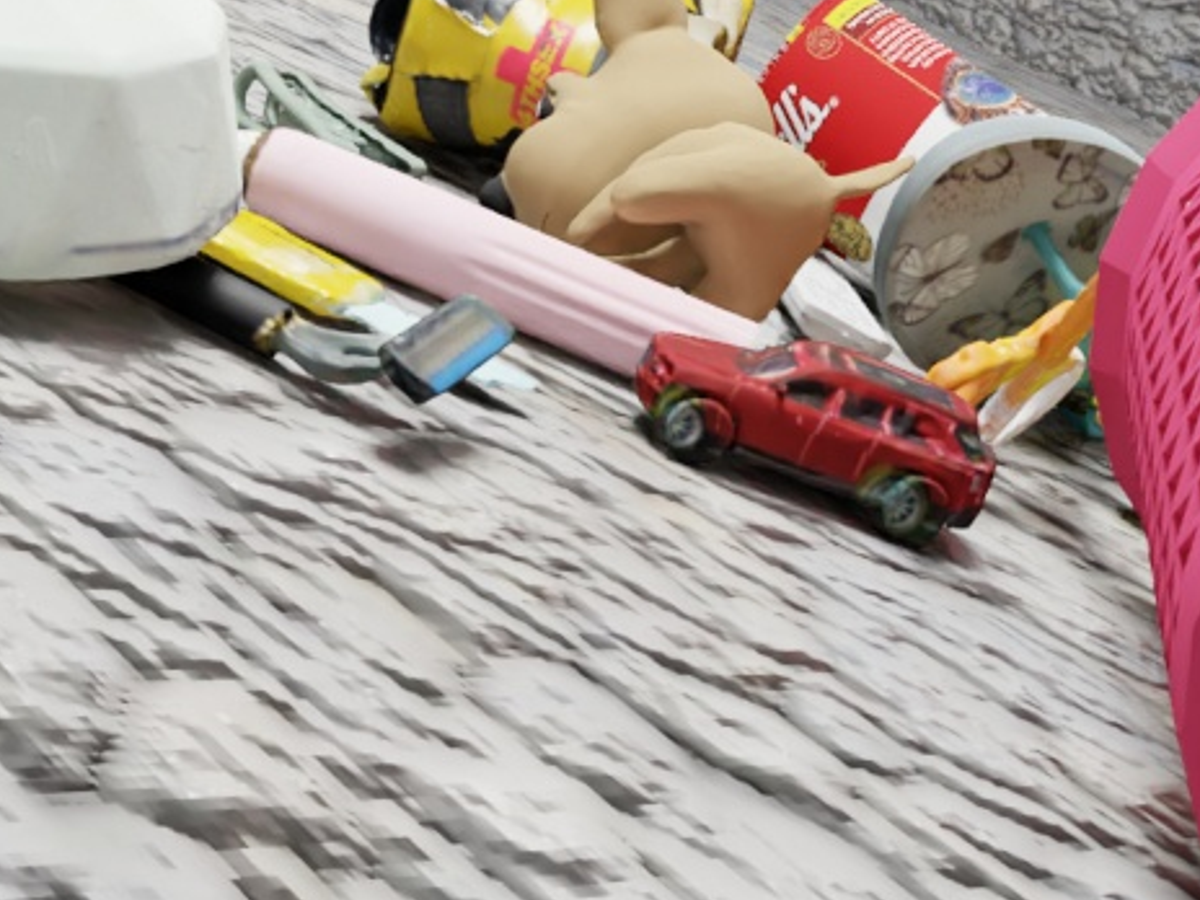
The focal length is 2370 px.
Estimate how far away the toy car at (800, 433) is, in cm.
57.9
